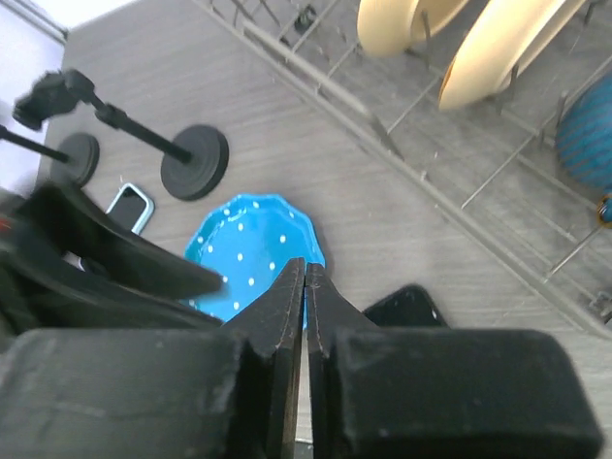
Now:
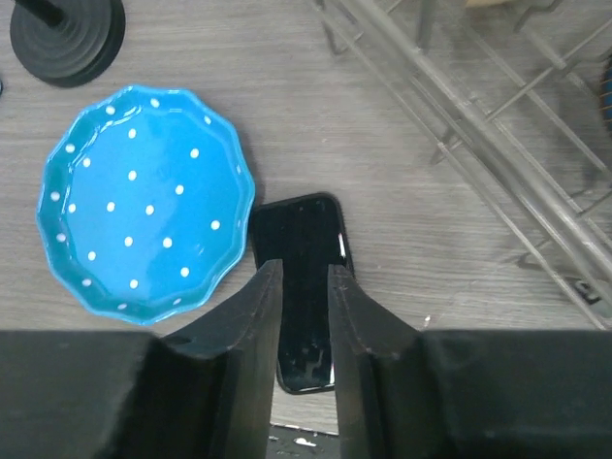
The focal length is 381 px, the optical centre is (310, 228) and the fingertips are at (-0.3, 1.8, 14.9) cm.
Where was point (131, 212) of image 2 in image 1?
[239, 283]
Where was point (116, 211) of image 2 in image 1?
[229, 282]
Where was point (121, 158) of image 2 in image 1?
[233, 245]
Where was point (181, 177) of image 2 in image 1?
[273, 256]
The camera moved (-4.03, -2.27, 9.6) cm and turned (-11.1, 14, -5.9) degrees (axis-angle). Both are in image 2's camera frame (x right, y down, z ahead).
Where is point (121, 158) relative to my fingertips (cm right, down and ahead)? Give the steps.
Same point in image 1: (233, 245)
Lens distortion: small
With the camera's turn undone = (233, 245) rotated by (11.1, -14, 5.9) degrees = (130, 155)
Disparity in x = 130 - 121 = 9 px, too small to triangulate
Depth ~ 33.1 cm
Right of the camera ~ -16.6 cm
Down from the camera ~ -6.1 cm
Offset = (right, down, depth) - fingertips = (-16.6, -6.1, 33.1) - (-0.3, 1.8, 14.9) = (-16.3, -7.9, 18.2) cm
Would closing now pinch that exact spot? no
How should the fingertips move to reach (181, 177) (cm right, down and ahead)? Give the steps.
Same point in image 1: (273, 256)
Lens distortion: small, but there's too little parallax to triangulate reliably
Depth ~ 32.0 cm
Right of the camera = (x - centre x) * depth / focal length = (181 - 310) * 32.0 / 381 = -10.8 cm
Down from the camera = (y - centre y) * depth / focal length = (177 - 228) * 32.0 / 381 = -4.3 cm
Offset = (right, down, depth) - fingertips = (-10.8, -4.3, 32.0) - (-0.3, 1.8, 14.9) = (-10.5, -6.1, 17.1) cm
Would closing now pinch that exact spot? no
